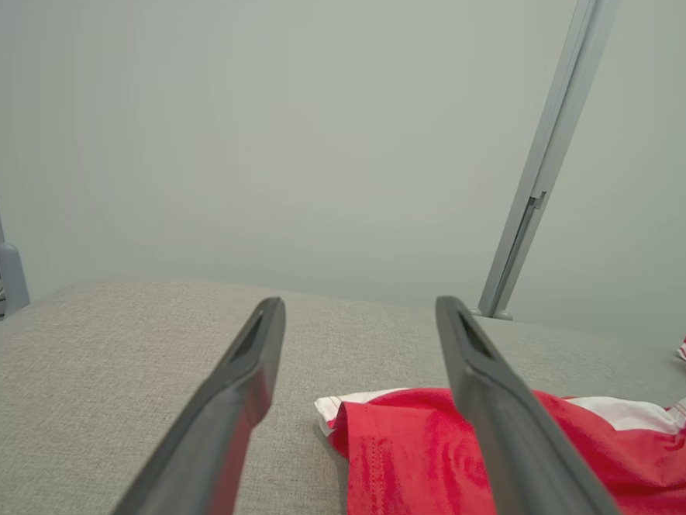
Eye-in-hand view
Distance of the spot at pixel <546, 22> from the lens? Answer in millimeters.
The depth is 562 mm.
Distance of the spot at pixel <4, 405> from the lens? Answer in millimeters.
The depth is 264 mm.
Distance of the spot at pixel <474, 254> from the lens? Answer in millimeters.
The depth is 712 mm.
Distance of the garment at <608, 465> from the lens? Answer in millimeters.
The depth is 223 mm.
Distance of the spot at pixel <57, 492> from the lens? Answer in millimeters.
The depth is 210 mm.
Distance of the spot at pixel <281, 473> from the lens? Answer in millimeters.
The depth is 233 mm.
